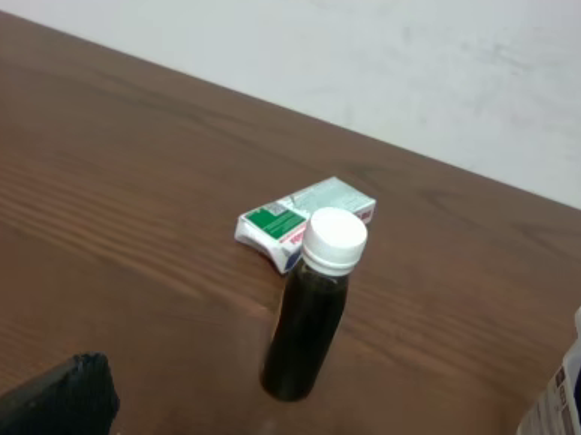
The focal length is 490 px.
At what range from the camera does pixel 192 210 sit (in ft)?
1.339

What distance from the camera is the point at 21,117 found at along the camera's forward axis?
46.5cm

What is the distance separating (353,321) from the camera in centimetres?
34.5

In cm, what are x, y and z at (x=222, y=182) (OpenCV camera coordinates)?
(-6.1, -3.3, 45.3)

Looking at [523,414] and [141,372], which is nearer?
[141,372]

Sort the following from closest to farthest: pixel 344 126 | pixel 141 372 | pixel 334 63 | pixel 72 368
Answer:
pixel 72 368 → pixel 141 372 → pixel 334 63 → pixel 344 126

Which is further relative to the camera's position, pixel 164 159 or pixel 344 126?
pixel 344 126

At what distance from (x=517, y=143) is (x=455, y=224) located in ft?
0.531

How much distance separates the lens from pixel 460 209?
0.516 m

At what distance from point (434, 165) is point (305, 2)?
0.247m

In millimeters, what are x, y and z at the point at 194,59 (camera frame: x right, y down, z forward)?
(-121, -201, 624)

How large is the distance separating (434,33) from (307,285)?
0.405m

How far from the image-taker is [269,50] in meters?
0.591

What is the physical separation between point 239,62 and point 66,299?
1.295 feet

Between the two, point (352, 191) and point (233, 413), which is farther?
point (352, 191)

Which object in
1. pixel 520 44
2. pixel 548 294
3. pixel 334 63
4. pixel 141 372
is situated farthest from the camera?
pixel 334 63

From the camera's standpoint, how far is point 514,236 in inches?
19.47

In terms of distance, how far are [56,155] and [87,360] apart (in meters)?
0.382

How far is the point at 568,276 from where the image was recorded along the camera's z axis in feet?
1.499

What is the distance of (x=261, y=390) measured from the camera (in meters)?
0.284

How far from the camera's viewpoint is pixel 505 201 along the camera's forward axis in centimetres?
55.5

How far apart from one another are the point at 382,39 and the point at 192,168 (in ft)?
0.875

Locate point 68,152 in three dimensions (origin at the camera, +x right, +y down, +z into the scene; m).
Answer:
(-0.191, -0.057, 0.437)
